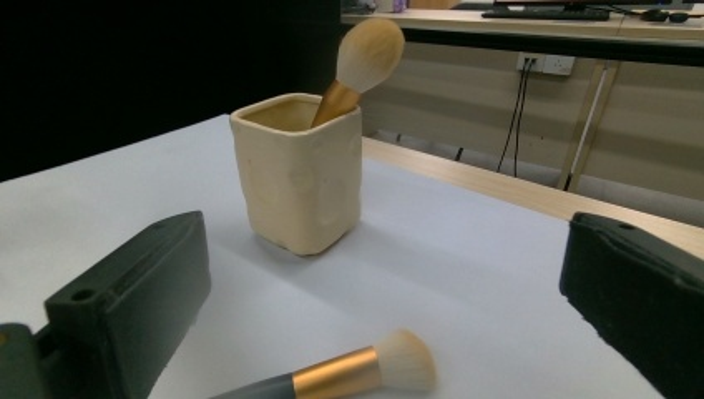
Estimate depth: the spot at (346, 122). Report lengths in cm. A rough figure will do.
26 cm
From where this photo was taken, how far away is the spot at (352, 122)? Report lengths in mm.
270 mm
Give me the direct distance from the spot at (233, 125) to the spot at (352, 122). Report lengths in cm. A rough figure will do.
9 cm
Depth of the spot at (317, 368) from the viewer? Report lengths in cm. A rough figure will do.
19 cm
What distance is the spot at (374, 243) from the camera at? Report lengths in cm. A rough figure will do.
31 cm
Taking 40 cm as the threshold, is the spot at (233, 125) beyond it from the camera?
no
